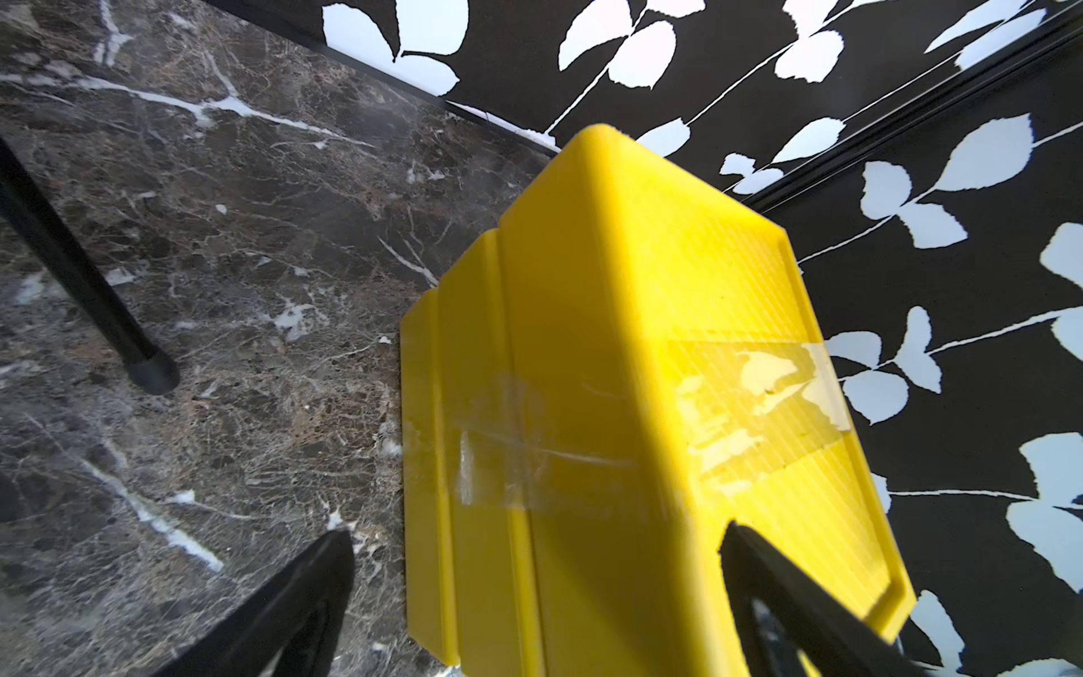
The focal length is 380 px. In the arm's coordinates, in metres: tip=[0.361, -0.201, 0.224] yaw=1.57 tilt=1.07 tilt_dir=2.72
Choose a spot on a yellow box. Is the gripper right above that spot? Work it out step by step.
Yellow box: pixel (633, 414)
Where the gripper would land: (341, 535)
Error right in the image: about 0.032 m
Error up in the image: about 0.033 m
Image right, in the arm's axes = (cos(yaw), sin(yaw)) = (cos(1.57), sin(1.57)) = (0.001, 1.000)
Image up, in the arm's axes = (-sin(yaw), cos(yaw)) = (-1.000, 0.001)
Move = error right * image right + error up * image up = 0.032 * (0.001, 1.000) + 0.033 * (-1.000, 0.001) = (-0.033, 0.032) m
Target = tip + move = (0.361, -0.201) + (-0.033, 0.032) = (0.328, -0.169) m
Length of the move = sqrt((-0.033)^2 + 0.032^2) = 0.046 m
Lined up (within 0.02 m)? 0.046 >= 0.02, so no
